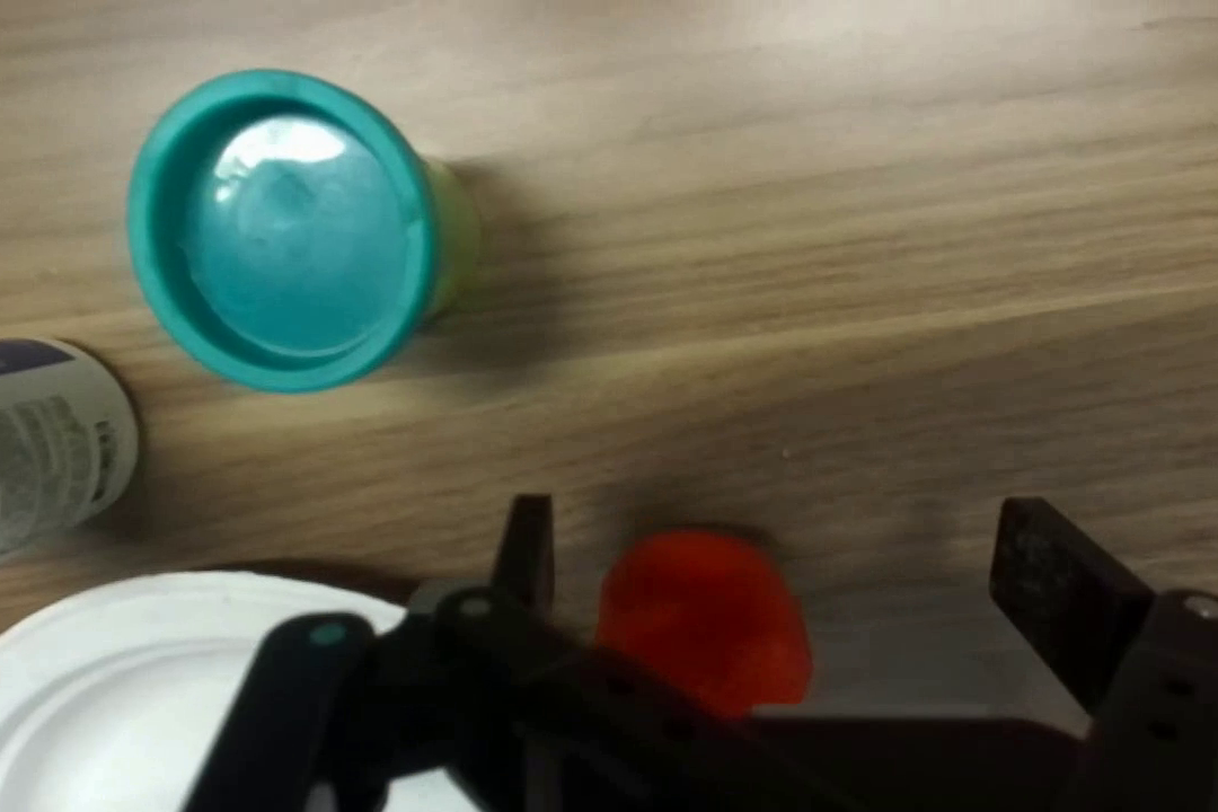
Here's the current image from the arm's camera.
Using the camera axes x right, y down, z forward, what are the x, y, z coordinates of the teal-lidded green plastic cup in cm?
(-5.2, -2.9, 13.5)

